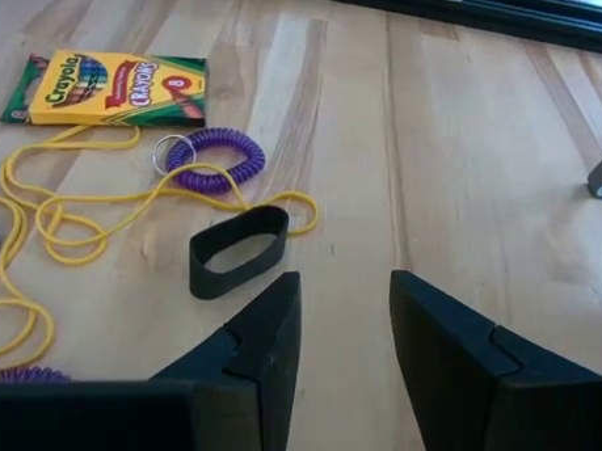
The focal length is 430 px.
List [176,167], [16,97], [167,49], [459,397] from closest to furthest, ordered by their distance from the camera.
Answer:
[459,397] → [176,167] → [16,97] → [167,49]

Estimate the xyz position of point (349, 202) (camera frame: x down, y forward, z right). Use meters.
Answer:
(-0.013, 0.246, 0.028)

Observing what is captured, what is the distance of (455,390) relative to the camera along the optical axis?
0.230ft

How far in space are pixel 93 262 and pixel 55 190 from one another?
0.169 feet

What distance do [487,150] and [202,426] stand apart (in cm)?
29.8

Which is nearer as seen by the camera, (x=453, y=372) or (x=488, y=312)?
(x=453, y=372)

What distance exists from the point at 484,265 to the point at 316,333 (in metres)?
0.10

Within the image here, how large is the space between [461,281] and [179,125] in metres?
0.18

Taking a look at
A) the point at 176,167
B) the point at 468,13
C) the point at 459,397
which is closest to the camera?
the point at 459,397

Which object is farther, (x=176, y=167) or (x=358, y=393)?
(x=176, y=167)

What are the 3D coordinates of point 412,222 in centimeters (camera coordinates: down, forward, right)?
(-0.2, 24.2, 6.4)

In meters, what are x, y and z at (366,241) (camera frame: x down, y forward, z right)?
(0.009, 0.229, 0.035)

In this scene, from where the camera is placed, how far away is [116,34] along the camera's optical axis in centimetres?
32.2

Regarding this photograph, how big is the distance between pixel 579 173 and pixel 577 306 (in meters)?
0.12

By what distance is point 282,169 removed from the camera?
0.26 meters

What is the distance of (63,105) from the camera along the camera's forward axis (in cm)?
24.8

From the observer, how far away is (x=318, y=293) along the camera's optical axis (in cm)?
20.6

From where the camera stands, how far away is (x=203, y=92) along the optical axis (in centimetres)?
27.2

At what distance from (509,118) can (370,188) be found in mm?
149

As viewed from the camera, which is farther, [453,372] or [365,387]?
[365,387]

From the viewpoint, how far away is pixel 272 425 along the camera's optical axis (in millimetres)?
69

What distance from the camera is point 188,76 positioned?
0.28 metres

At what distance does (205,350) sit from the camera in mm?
67
